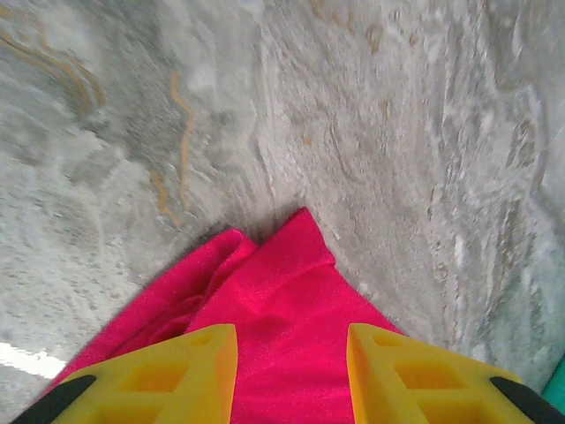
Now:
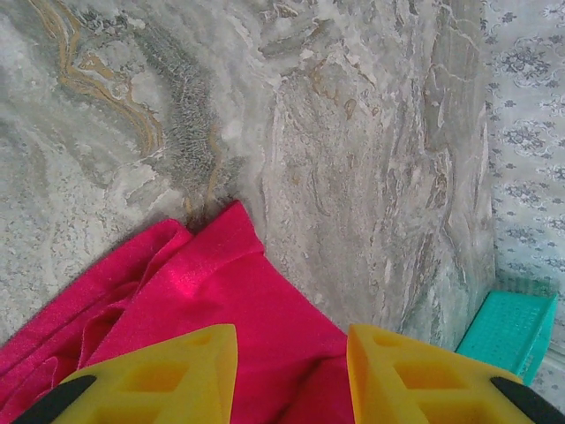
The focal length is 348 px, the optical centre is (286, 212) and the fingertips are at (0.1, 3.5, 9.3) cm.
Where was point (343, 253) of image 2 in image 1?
[391, 231]
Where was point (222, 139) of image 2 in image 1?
[190, 90]
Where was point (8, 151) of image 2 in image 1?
out of view
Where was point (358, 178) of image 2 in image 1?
[400, 133]
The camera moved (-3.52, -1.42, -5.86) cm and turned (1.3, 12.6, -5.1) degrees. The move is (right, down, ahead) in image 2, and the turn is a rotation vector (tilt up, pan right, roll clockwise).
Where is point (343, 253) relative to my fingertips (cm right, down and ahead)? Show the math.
Same point in image 1: (391, 231)
Lens distortion: small
Without the rotation = (391, 231) rotated by (-1.3, -12.6, 5.1) degrees = (309, 244)
Shift in x = 309 - 343 = -34 px
Pixels from centre = 309 - 286 = 23 px
Depth = (focal length * move right - pixels from centre * move ahead) / shift = (348 * (-3.52) - 23 * (-5.86)) / (-34) = (-1224.96 - (-134.78)) / (-34) = -1090.18 / (-34) = 32.1 cm
Right of the camera = (x - centre x) * depth / focal length = (343 - 286) * 32.1 / 348 = 5.3 cm
Down from the camera = (y - centre y) * depth / focal length = (253 - 212) * 32.1 / 348 = 3.8 cm
From the fingertips = (right, down, depth) - fingertips = (5.3, 3.8, 32.1) - (0.1, 3.5, 9.3) = (5.2, 0.3, 22.8) cm
Would closing now pinch that exact spot? no
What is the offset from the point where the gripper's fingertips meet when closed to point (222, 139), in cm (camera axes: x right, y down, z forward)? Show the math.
Same point in image 1: (190, 90)
Lens distortion: small
Without the rotation = (190, 90) rotated by (-1.3, -12.6, 5.1) degrees = (114, 76)
Shift in x = 114 - 222 = -108 px
Pixels from centre = 114 - 286 = -172 px
Depth = (focal length * move right - pixels from centre * move ahead) / shift = (348 * (-3.52) - (-172) * (-5.86)) / (-108) = (-1224.96 - 1007.92) / (-108) = -2232.88 / (-108) = 20.7 cm
Right of the camera = (x - centre x) * depth / focal length = (222 - 286) * 20.7 / 348 = -3.8 cm
Down from the camera = (y - centre y) * depth / focal length = (139 - 212) * 20.7 / 348 = -4.3 cm
From the fingertips = (right, down, depth) - fingertips = (-3.8, -4.3, 20.7) - (0.1, 3.5, 9.3) = (-3.9, -7.8, 11.4) cm
Would closing now pinch that exact spot? no
